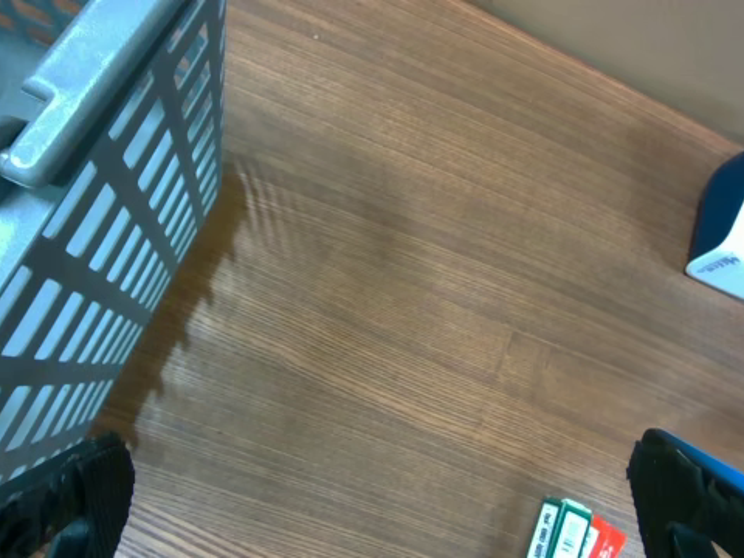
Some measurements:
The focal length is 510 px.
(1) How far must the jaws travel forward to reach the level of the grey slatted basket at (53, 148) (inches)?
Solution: 1.4 in
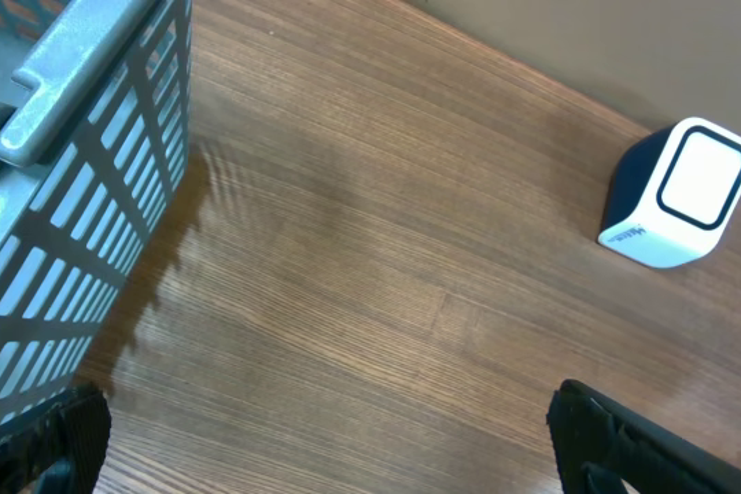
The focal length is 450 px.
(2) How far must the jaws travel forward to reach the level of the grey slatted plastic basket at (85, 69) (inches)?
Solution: 2.0 in
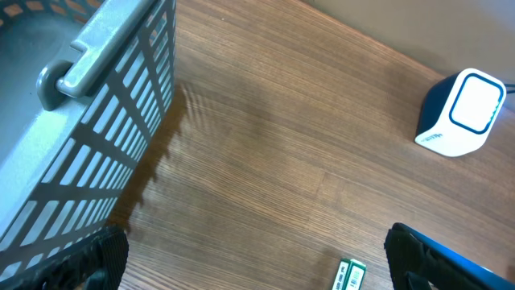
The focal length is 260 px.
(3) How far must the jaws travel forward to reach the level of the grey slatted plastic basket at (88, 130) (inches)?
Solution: 2.5 in
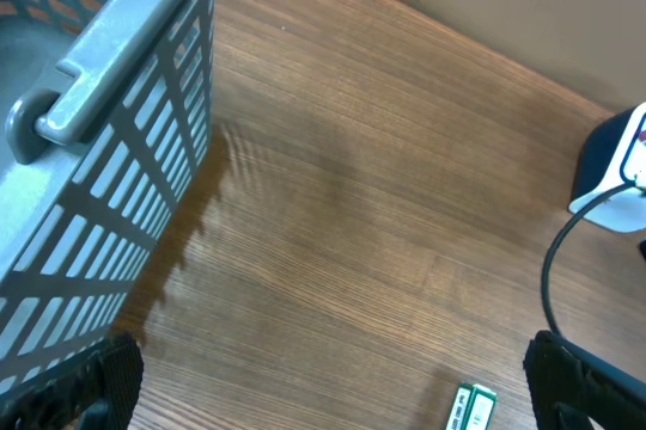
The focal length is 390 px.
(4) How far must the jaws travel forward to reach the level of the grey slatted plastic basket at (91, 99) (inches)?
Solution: 1.5 in
